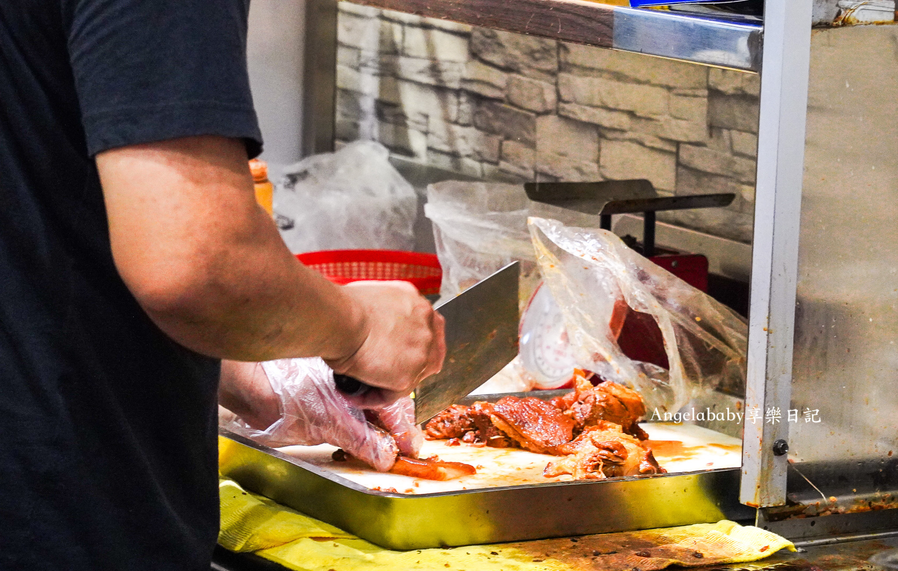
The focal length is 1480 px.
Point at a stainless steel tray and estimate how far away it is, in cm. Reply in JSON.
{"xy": [484, 503], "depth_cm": 120.6}
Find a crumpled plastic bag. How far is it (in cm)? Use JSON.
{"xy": [646, 291], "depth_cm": 138.6}
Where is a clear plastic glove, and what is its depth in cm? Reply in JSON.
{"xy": [331, 416], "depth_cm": 130.1}
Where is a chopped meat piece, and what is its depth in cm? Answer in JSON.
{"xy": [604, 455], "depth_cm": 129.0}
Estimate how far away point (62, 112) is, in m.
0.92
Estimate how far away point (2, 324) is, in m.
0.94
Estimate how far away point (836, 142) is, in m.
1.18
